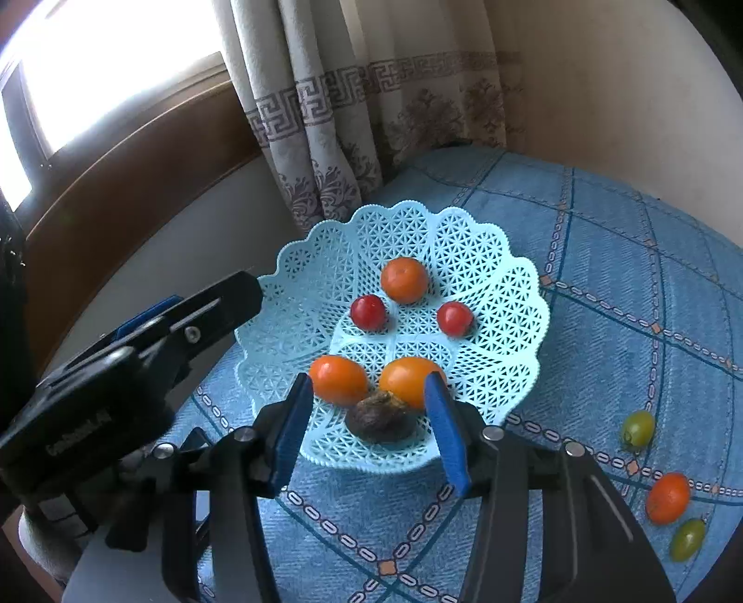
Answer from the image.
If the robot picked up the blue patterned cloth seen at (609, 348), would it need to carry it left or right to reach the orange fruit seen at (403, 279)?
left
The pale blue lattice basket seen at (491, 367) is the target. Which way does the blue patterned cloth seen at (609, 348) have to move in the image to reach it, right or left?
left
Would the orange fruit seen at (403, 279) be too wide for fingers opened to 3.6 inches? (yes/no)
no
